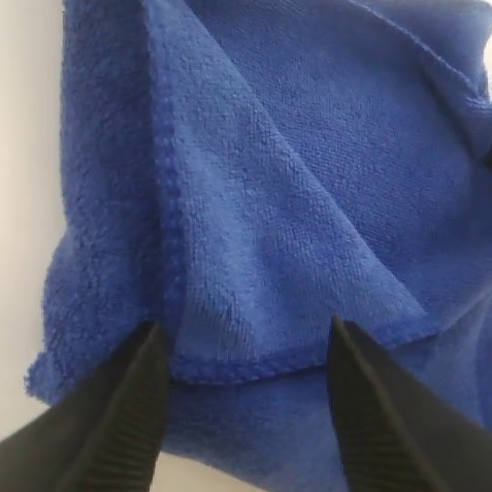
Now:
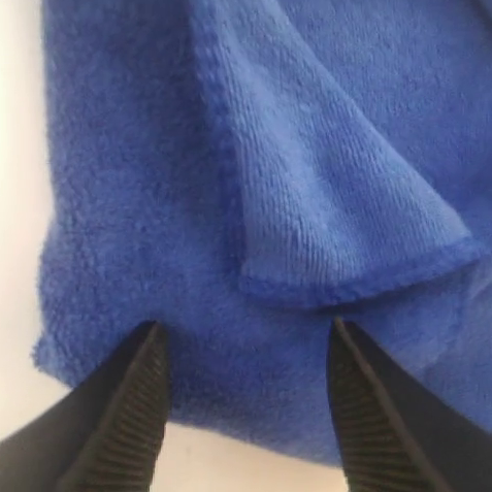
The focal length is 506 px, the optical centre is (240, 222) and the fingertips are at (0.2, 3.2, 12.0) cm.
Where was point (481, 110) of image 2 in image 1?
[438, 177]
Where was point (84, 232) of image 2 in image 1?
[89, 255]
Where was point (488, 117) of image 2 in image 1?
[444, 183]
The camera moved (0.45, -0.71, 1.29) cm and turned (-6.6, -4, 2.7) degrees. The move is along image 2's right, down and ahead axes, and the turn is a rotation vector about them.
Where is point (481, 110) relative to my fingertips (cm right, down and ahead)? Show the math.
In image 1: (438, 177)
Lens distortion: small
With the camera's turn undone = (438, 177) rotated by (6.6, 4, -2.7) degrees = (480, 104)
Shift in y = 104 - 110 = -6 px, too small to triangulate
Depth by eye ≈ 17.3 cm
Right of the camera = (x - centre x) × depth / focal length = (481 - 240) × 17.3 / 506 = 8.2 cm
Down from the camera = (y - centre y) × depth / focal length = (110 - 222) × 17.3 / 506 = -3.8 cm
Offset = (right, down, depth) - fingertips = (8.2, -3.8, 17.3) - (0.2, 3.2, 12.0) = (8.0, -7.0, 5.3) cm
Would the fingertips close on that exact spot? no
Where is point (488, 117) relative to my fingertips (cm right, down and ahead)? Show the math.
In image 1: (444, 183)
Lens distortion: small
With the camera's turn undone = (444, 183) rotated by (6.6, 4, -2.7) degrees = (487, 110)
Shift in y = 110 - 117 = -7 px, too small to triangulate
Depth by eye ≈ 17.4 cm
Right of the camera = (x - centre x) × depth / focal length = (488 - 240) × 17.4 / 506 = 8.5 cm
Down from the camera = (y - centre y) × depth / focal length = (117 - 222) × 17.4 / 506 = -3.6 cm
Offset = (right, down, depth) - fingertips = (8.5, -3.6, 17.4) - (0.2, 3.2, 12.0) = (8.3, -6.8, 5.4) cm
Would the fingertips close on that exact spot? no
